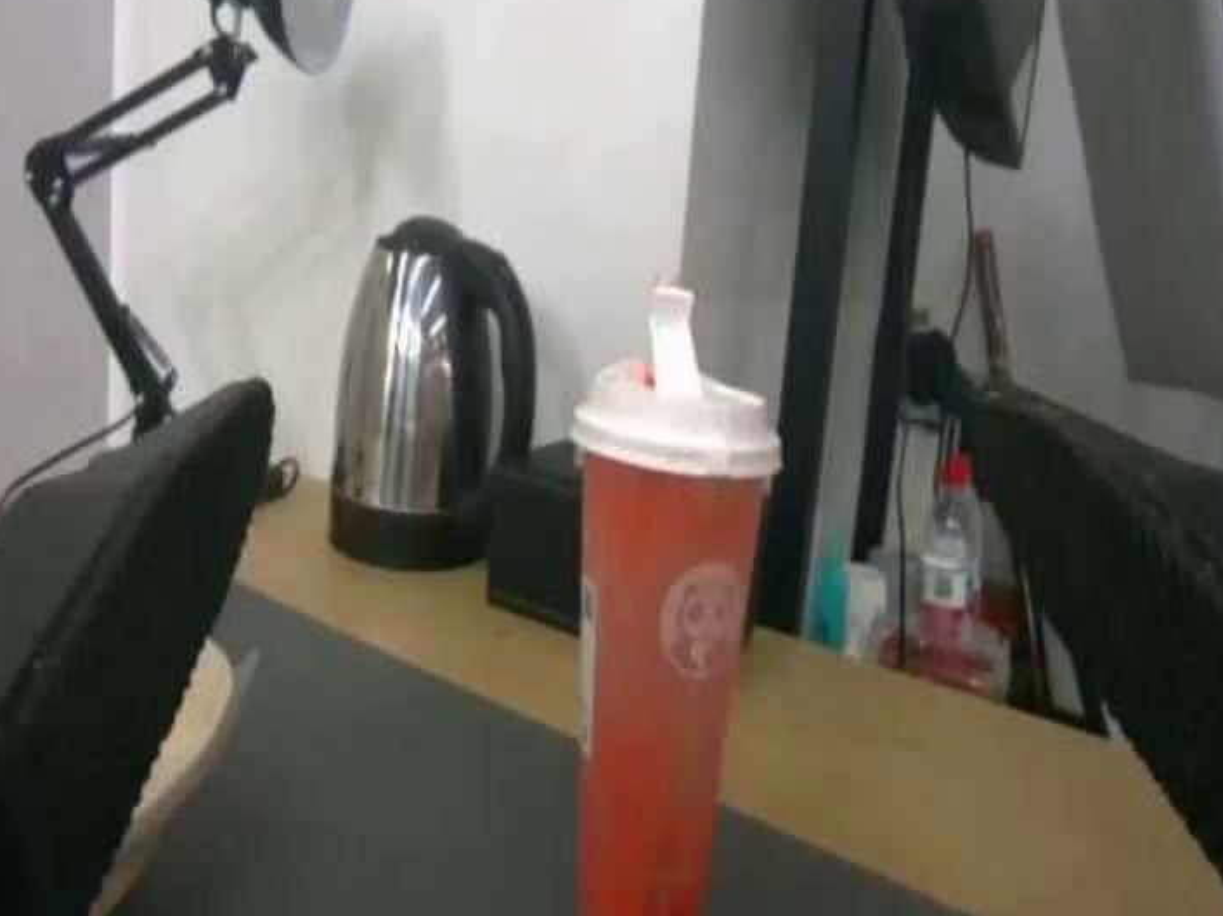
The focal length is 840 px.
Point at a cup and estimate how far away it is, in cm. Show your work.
Pixel: (664, 664)
Edges: (581, 620), (745, 620)
Size in pixels = 745 - 581 = 164 px
Physical size ~ 6.8 cm
Distance = focal length * physical size / size in pixels = 840 * 6.8 / 164 = 34.8 cm
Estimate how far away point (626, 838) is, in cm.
35.5
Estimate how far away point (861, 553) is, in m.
1.337
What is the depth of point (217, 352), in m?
1.103
